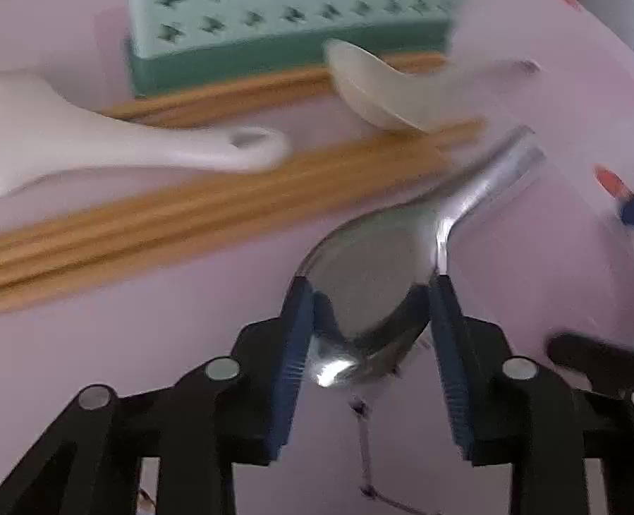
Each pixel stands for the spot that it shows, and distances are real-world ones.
Between the spot at x=130, y=239 and the spot at x=490, y=135, the distance is 7 inches.
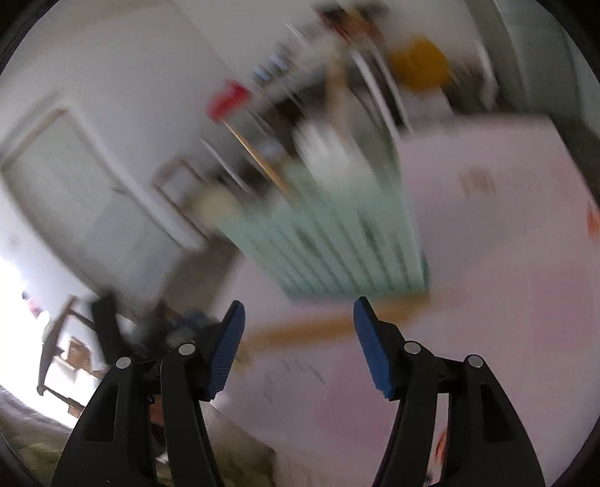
Between the spot at x=230, y=218 and the spot at x=233, y=437, the distance is 10 inches.
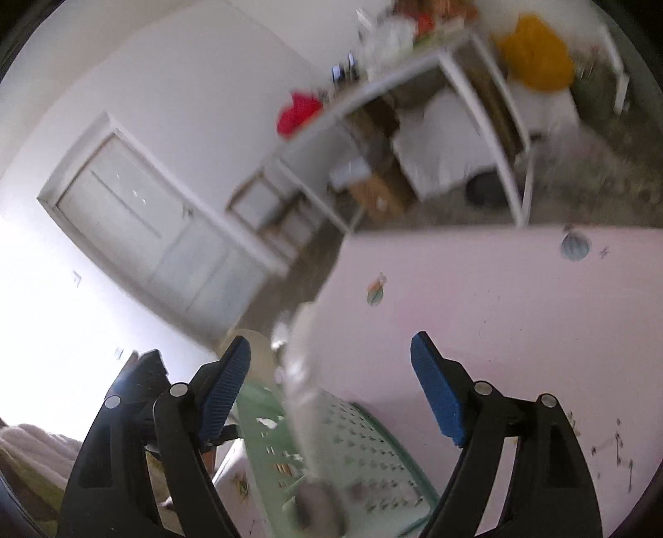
Between the spot at x=267, y=91 and the spot at x=349, y=388, the distance is 91 inches.
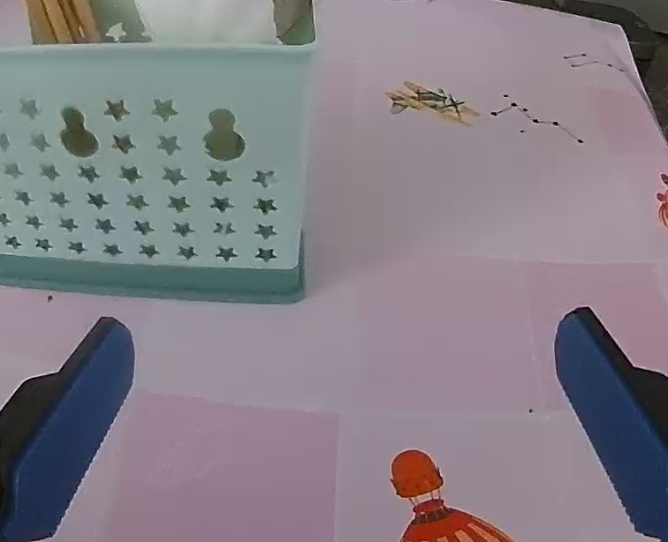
Between the spot at x=32, y=407 and the spot at x=253, y=351, the distance is 7 inches.
